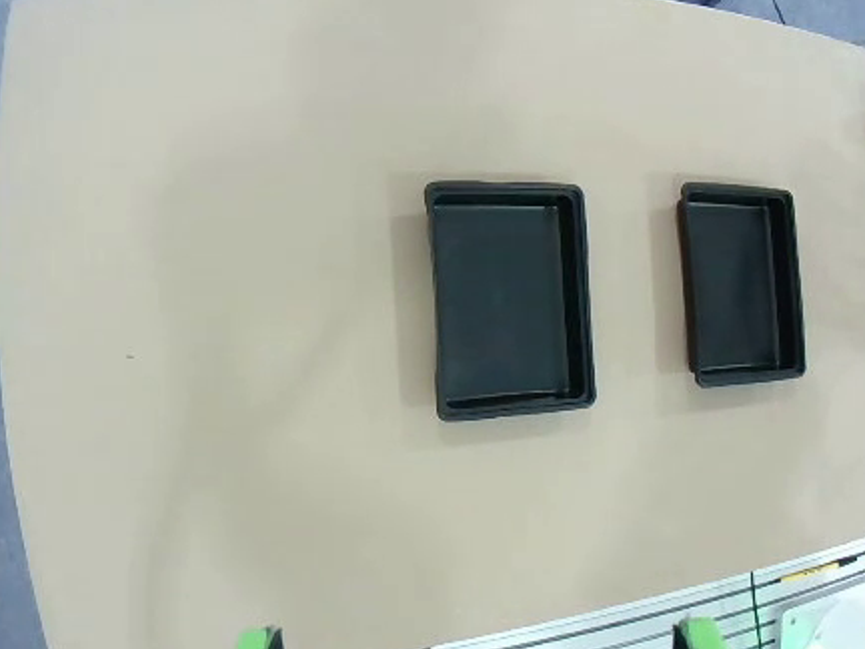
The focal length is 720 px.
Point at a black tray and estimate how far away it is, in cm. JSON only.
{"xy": [507, 243], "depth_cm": 60.1}
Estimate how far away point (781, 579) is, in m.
0.898
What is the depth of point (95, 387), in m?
0.507
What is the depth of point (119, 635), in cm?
52.8
